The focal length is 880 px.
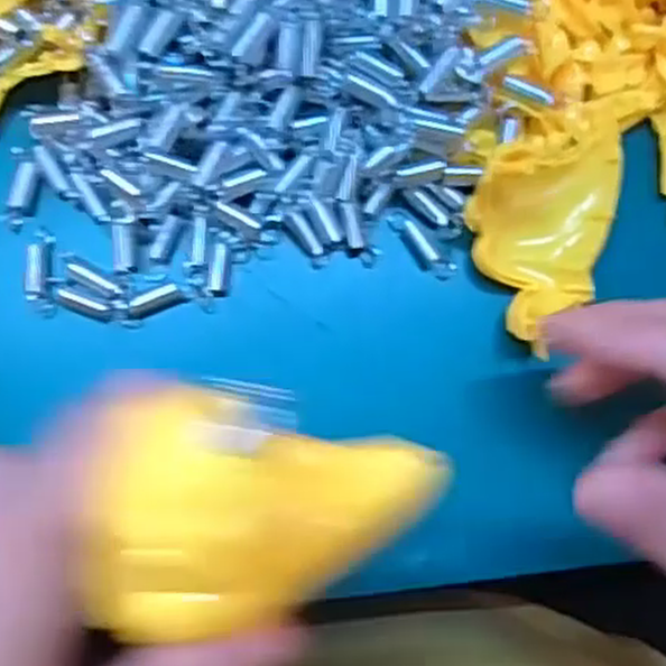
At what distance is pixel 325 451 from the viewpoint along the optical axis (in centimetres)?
17.4

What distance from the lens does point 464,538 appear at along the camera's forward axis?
291 millimetres

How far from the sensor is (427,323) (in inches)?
11.84

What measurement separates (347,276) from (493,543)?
0.10m

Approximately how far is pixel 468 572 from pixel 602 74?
17.1 centimetres

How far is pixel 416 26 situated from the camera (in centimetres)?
27.1

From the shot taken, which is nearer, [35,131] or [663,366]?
[663,366]

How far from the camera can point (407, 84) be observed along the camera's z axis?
0.28m

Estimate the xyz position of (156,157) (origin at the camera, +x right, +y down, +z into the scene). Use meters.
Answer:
(-0.056, -0.055, 0.282)

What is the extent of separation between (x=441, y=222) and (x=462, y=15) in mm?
65

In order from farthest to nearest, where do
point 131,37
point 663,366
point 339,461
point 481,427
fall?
1. point 481,427
2. point 131,37
3. point 663,366
4. point 339,461

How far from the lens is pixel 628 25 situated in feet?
0.99

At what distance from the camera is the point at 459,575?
29.0cm

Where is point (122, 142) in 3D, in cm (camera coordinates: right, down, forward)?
(-6.7, -6.0, 28.6)

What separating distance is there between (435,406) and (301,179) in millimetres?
87

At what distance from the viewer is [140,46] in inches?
10.59

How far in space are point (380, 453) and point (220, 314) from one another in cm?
13.6

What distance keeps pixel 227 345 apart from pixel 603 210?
0.439 feet

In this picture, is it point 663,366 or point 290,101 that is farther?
point 290,101

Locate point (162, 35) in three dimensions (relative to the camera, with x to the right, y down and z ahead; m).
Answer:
(-0.051, -0.088, 0.268)

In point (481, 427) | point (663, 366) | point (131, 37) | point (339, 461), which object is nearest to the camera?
point (339, 461)

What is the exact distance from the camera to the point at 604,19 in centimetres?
30.0
